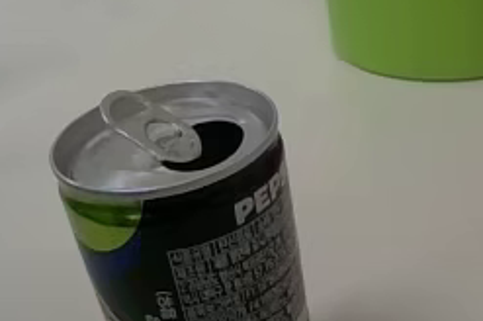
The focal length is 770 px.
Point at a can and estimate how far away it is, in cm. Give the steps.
Location: (206, 288)
Edges: (100, 308), (301, 276)
Size in pixels = √((301 - 100)² + (308 - 276)²) = 204 px
Actual size ≈ 4.8 cm
Depth = focal length · actual size / size in pixels = 770 · 4.8 / 204 = 18.1 cm
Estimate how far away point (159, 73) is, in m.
0.477
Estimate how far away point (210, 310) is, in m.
0.172
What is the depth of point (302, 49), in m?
0.483
